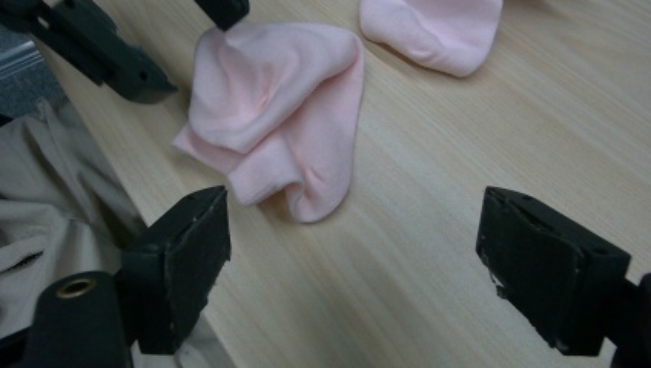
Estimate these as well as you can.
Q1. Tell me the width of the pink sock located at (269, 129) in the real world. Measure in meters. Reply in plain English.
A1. The true width of the pink sock located at (269, 129) is 0.076 meters.

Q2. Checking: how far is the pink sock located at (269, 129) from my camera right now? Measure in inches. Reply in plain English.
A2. From the viewpoint of this photo, the pink sock located at (269, 129) is 5.7 inches away.

